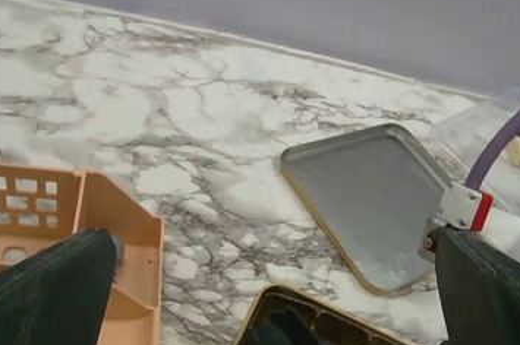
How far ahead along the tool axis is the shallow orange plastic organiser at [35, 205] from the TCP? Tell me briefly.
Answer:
Roughly 17.8 cm.
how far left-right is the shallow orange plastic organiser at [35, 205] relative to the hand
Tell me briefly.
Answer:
Estimate: 19.2 cm left.
